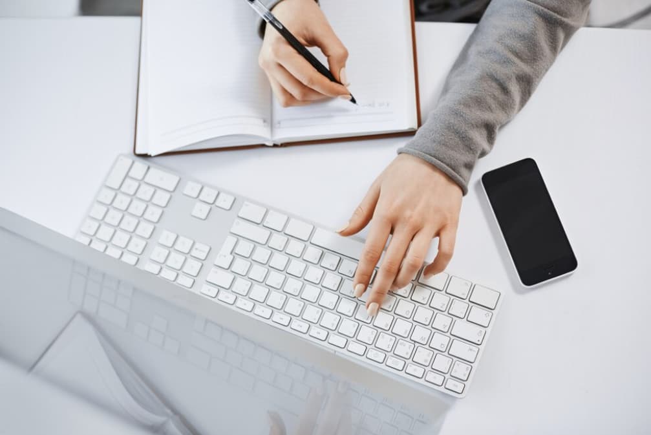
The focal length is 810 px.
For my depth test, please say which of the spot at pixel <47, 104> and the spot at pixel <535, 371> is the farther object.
The spot at pixel <47, 104> is farther.

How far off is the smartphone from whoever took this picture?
Roughly 0.820 m.

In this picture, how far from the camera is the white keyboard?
Roughly 0.816 m.

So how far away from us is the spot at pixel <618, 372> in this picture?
About 0.784 m from the camera.

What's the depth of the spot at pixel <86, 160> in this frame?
I'd estimate 0.893 m.

